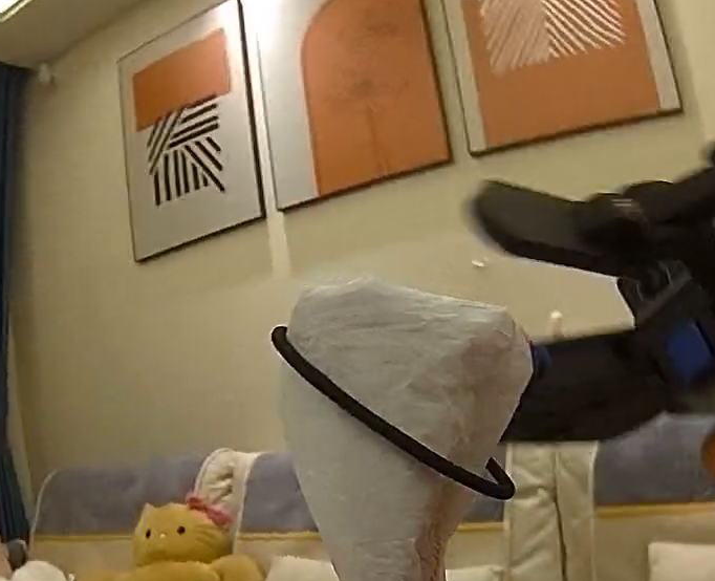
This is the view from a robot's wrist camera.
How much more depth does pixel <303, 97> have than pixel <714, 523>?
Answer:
0.90 metres
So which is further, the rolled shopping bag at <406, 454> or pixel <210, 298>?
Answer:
pixel <210, 298>
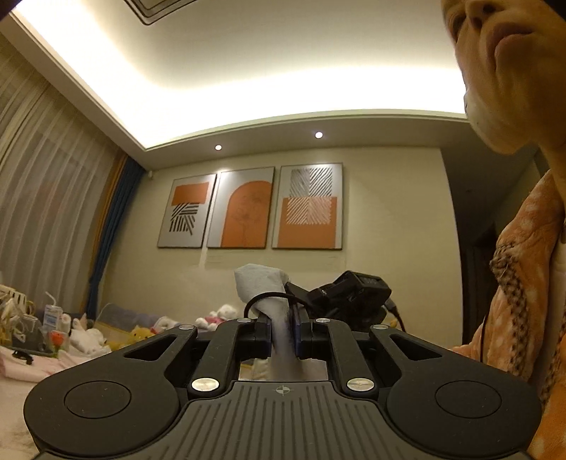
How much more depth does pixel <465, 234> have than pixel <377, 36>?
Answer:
1.78 metres
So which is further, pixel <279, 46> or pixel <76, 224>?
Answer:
pixel <76, 224>
